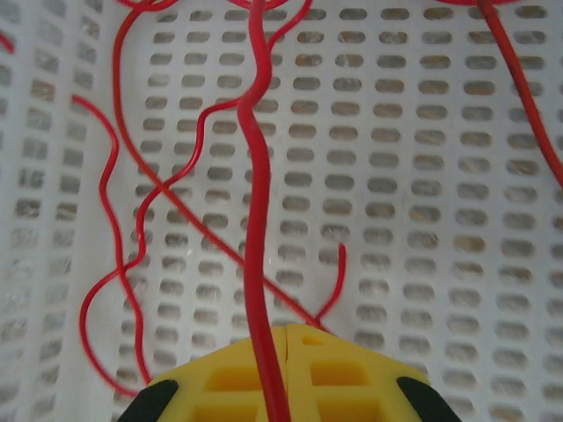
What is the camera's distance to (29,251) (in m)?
0.118

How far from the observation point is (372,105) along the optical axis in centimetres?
12.8

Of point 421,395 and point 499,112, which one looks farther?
point 499,112

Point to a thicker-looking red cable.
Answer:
[257,194]

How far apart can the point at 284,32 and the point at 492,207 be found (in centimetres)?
10.1

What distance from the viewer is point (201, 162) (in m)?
0.137

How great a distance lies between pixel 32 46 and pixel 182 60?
5.0cm

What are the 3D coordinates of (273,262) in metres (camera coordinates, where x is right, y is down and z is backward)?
(-0.004, 0.019, -0.131)

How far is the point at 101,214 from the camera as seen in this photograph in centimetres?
13.9

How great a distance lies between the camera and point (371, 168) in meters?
0.127

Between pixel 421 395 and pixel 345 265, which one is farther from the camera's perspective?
pixel 345 265

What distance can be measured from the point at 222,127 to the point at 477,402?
0.446ft

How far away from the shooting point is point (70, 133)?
12.9cm

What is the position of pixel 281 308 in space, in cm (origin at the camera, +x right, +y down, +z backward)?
(0.0, 3.6, -12.9)

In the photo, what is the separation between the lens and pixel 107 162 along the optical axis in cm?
13.9

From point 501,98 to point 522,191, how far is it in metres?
0.034

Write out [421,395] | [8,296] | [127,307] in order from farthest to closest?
[127,307] > [8,296] > [421,395]

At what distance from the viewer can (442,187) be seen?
0.122 m
